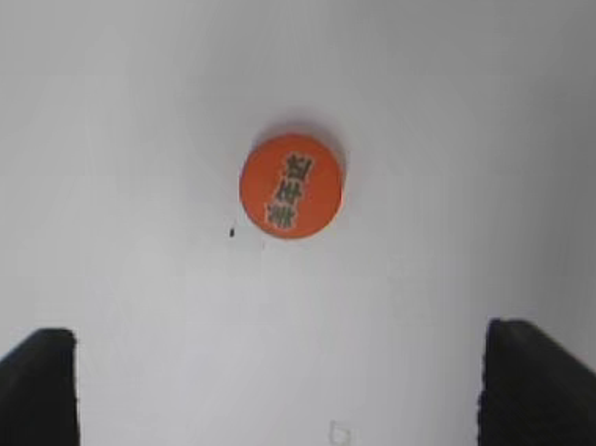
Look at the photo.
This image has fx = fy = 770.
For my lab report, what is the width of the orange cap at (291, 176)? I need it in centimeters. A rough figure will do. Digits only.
3
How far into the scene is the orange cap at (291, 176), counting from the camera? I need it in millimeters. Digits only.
204
